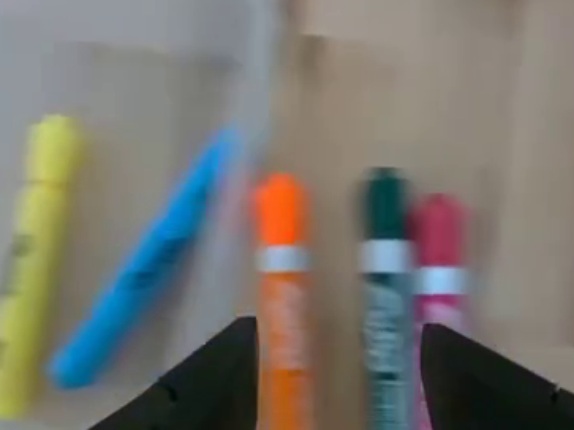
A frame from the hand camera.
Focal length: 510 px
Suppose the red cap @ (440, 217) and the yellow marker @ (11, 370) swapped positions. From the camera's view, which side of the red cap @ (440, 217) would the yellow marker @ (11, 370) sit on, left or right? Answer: right
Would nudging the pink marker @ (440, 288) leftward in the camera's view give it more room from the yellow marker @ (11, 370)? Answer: no
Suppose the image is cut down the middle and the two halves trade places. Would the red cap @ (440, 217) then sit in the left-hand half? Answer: yes
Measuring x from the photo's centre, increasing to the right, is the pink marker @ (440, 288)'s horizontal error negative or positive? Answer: positive
